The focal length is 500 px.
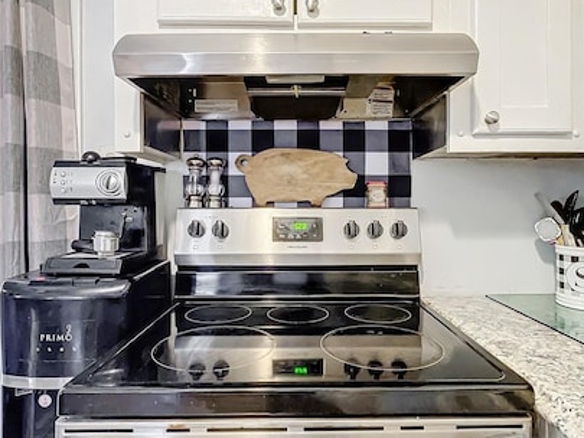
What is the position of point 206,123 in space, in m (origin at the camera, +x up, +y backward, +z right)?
(0.29, -1.52, -0.26)

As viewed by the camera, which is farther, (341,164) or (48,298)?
(341,164)

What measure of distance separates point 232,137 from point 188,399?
874 mm

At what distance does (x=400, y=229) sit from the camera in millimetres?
1442

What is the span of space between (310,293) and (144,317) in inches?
18.4

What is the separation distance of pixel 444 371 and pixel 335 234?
0.60 metres

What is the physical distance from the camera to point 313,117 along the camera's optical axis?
149 cm

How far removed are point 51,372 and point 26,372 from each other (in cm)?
5

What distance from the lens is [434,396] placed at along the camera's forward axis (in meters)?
0.83

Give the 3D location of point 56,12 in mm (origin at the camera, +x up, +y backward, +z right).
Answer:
(583, -1409, -660)

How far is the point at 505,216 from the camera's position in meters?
1.52

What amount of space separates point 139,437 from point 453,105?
3.22 ft

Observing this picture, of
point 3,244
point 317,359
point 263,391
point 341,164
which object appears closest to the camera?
point 263,391

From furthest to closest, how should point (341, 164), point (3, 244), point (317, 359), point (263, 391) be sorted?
point (341, 164), point (3, 244), point (317, 359), point (263, 391)

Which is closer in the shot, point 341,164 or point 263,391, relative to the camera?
point 263,391

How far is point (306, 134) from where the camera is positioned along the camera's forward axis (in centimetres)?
151

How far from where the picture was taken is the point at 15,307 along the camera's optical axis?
1034mm

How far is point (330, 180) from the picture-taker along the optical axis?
1.50 meters

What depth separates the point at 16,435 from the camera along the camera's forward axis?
3.52 ft

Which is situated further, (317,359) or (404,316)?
(404,316)

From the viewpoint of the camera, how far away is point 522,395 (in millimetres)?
812

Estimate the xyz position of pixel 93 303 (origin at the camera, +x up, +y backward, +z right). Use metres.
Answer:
(-0.17, -1.05, -0.41)

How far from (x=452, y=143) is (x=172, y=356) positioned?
0.81 meters
